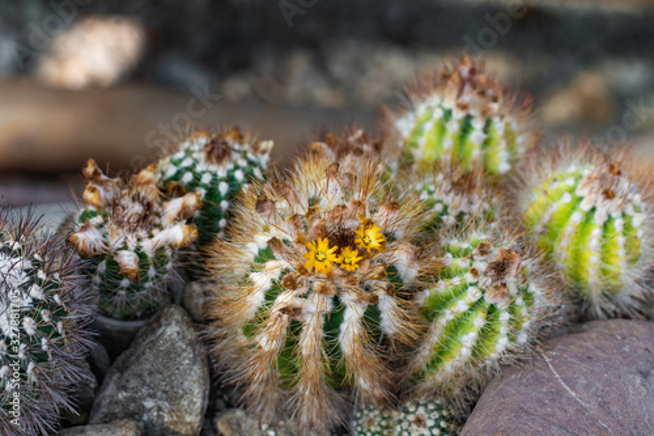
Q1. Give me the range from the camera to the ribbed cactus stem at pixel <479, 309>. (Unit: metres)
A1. The distance between the lens and the ribbed cactus stem at pixel <479, 309> is 0.370 metres.

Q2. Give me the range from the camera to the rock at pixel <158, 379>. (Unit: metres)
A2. The distance between the lens and the rock at pixel <158, 379> is 0.402 metres.

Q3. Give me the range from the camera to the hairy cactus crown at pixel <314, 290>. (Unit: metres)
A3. The distance between the lens and the hairy cactus crown at pixel <314, 290> is 0.354 metres.

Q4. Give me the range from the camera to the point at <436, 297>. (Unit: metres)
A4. The distance between the lens and the point at <436, 297> is 0.380 metres.

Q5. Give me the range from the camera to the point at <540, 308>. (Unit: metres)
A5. The distance between the lens and the point at <540, 308> is 0.389 metres.

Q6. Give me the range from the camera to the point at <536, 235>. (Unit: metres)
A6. The distance between the lens and the point at <536, 235> is 0.435 metres.

